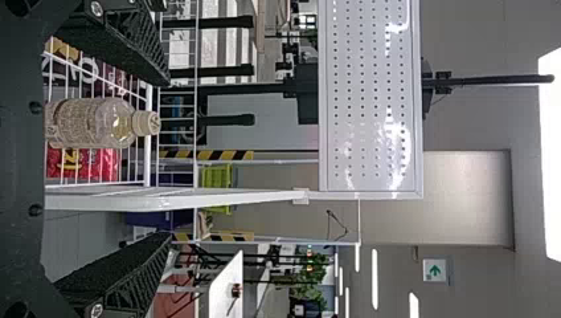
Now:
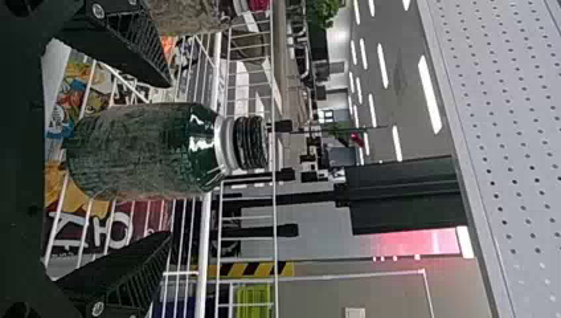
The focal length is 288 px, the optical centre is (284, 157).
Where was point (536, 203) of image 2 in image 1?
[357, 63]
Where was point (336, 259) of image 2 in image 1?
[290, 149]
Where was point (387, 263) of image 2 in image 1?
hidden
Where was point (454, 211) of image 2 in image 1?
hidden
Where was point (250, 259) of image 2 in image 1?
[217, 148]
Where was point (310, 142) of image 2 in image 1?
[287, 48]
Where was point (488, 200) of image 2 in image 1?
[330, 60]
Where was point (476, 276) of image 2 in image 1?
hidden
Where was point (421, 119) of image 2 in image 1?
hidden
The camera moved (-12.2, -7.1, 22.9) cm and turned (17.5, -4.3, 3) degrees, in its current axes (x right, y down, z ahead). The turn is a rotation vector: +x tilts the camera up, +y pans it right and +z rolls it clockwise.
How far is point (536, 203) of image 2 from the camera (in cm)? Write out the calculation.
Same point in image 1: (357, 63)
Lens distortion: small
Corrected for the turn = (357, 63) rotated by (-17.5, 4.3, -3) degrees = (374, 149)
Shift in x = 374 − 536 = -162 px
Pixels from centre = 374 − 284 = 90 px
Depth = (focal length × move right − pixels from centre × move ahead) ÷ shift = (288 × (-12.2) − 90 × 22.9) ÷ (-162) = (-3513.6 − 2061) ÷ (-162) = -5574.6 ÷ (-162) = 34.4 cm
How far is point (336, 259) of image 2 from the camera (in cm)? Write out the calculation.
Same point in image 1: (290, 149)
Lens distortion: small
Corrected for the turn = (290, 149) rotated by (-17.5, 4.3, -3) degrees = (314, 238)
Shift in x = 314 − 336 = -22 px
Pixels from centre = 314 − 284 = 30 px
Depth = (focal length × move right − pixels from centre × move ahead) ÷ shift = (288 × (-12.2) − 30 × 22.9) ÷ (-22) = (-3513.6 − 687) ÷ (-22) = -4200.6 ÷ (-22) = 190.9 cm
